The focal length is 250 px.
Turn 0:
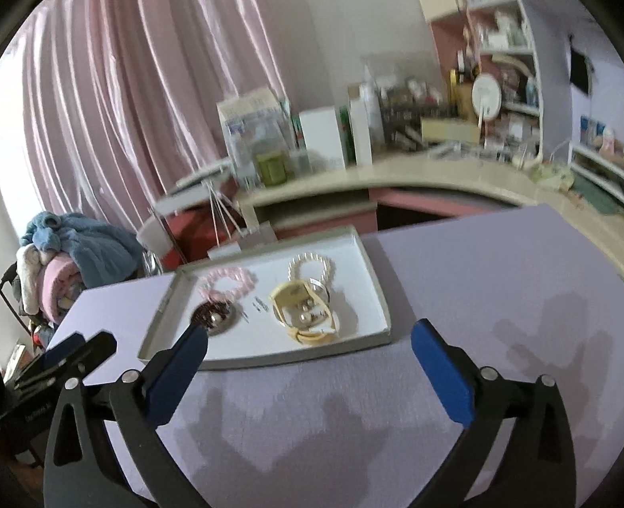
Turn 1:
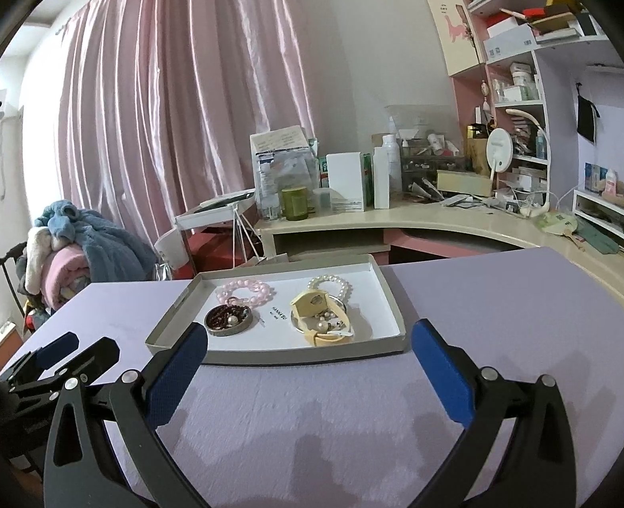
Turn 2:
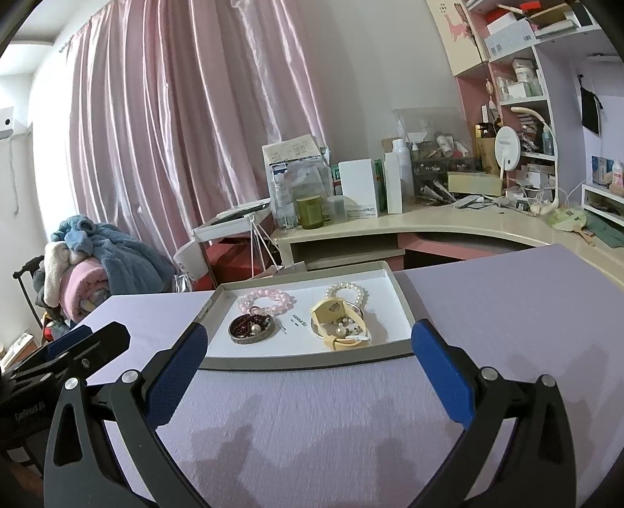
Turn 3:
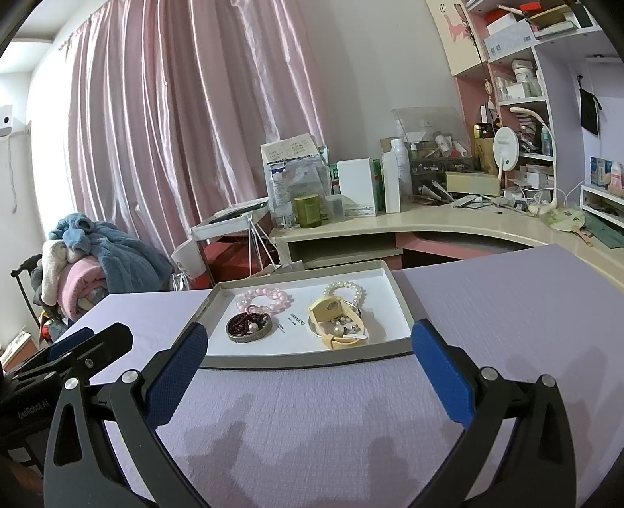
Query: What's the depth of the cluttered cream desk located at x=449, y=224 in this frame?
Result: 0.598 m
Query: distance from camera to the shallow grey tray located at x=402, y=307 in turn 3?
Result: 0.288 m
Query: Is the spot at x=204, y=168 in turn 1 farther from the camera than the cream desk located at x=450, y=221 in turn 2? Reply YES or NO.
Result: YES
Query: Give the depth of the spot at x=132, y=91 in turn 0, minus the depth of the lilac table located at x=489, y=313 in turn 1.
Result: 0.399 m
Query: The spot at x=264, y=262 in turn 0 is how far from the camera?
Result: 0.374 m
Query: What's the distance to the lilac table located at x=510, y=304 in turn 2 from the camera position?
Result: 0.249 m
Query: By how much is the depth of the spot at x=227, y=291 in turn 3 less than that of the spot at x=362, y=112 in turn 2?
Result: 0.506 m
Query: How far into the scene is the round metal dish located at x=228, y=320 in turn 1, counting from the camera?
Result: 0.298 m
